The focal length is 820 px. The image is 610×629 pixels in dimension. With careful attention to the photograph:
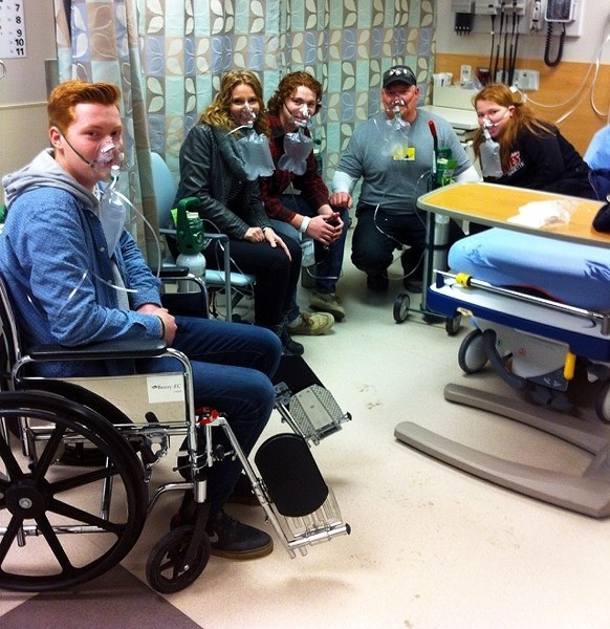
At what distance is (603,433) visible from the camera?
8.56 feet

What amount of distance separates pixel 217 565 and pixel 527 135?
2.00 m

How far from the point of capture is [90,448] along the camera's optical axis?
2.50 meters

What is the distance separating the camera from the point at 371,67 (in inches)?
166

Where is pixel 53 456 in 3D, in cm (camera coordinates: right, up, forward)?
(-55, -31, 179)

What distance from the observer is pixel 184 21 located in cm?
318

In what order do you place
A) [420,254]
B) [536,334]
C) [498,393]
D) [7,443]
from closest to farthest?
[7,443]
[536,334]
[498,393]
[420,254]

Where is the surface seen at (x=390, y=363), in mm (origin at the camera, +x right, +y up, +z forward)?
(328, -187, 3135)

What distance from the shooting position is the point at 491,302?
100 inches

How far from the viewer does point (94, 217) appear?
1.90m

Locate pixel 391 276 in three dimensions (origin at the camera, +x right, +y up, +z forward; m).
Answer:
(0.42, 0.19, 3.97)

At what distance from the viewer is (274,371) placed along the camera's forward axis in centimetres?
222

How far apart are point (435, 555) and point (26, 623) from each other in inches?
39.2

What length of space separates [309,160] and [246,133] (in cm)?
43

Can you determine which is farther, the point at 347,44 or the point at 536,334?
the point at 347,44

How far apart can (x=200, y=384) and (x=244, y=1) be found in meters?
2.08

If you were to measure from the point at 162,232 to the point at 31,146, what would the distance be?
57 cm

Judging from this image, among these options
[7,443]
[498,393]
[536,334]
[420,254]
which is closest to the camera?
[7,443]

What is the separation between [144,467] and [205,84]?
1934 mm

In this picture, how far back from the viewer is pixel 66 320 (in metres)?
1.73

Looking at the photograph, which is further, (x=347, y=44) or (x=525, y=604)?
(x=347, y=44)

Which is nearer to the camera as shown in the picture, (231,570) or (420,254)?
(231,570)

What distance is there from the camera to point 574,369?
9.40 ft
